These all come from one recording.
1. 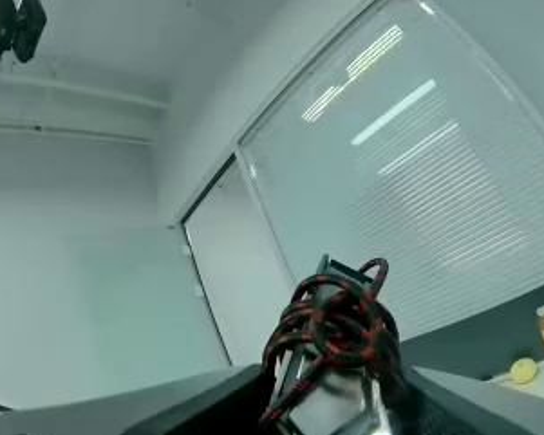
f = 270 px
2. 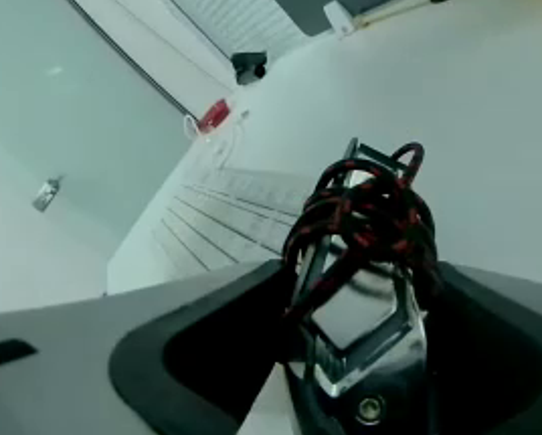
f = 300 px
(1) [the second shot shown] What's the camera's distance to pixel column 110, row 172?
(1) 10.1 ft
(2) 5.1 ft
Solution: 2
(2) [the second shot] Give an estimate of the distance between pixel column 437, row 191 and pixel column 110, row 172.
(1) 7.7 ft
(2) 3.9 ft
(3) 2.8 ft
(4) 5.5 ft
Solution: 4
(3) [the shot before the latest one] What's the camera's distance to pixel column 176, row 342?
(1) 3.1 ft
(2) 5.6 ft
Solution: 2
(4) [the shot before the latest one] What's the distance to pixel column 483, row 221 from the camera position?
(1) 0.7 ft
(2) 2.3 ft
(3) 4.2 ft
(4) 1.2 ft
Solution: 2
